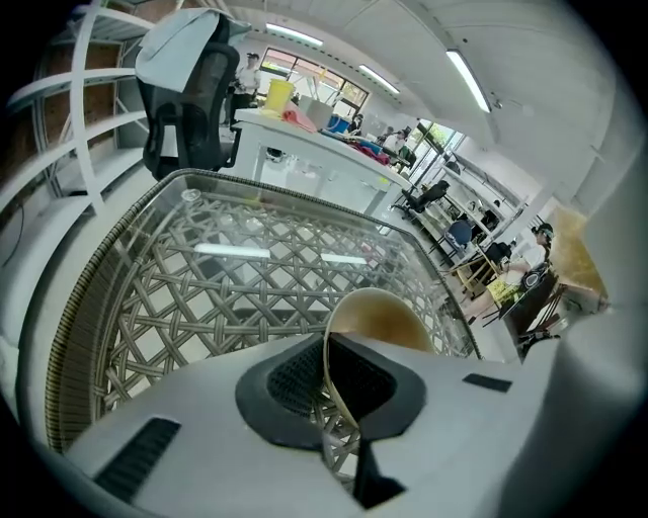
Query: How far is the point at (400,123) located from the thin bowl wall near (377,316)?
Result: Approx. 6239 mm.
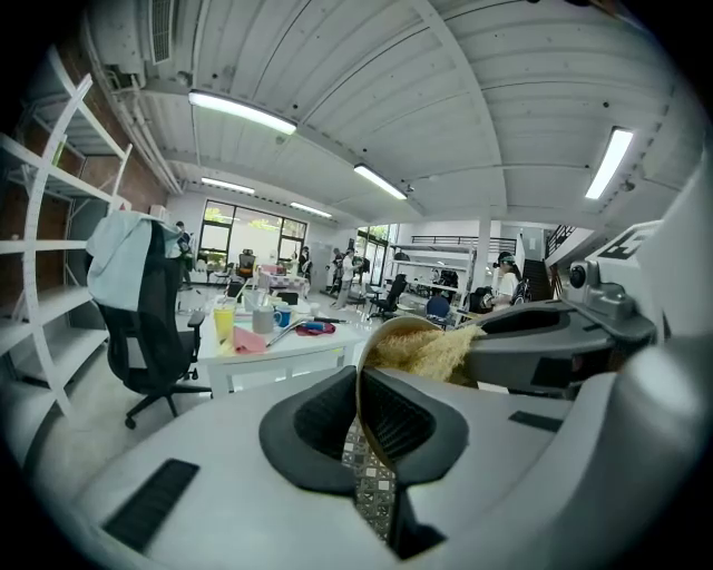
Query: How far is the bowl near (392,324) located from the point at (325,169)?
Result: Approx. 3541 mm.
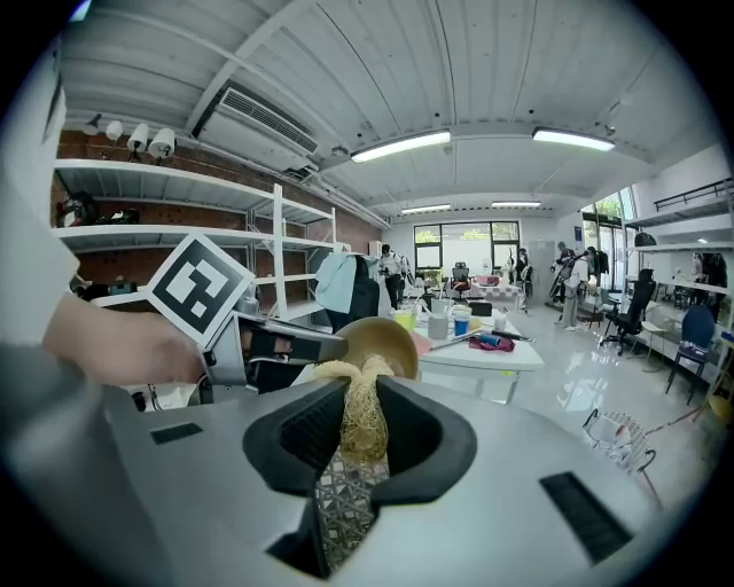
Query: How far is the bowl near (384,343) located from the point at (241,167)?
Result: Approx. 2718 mm.
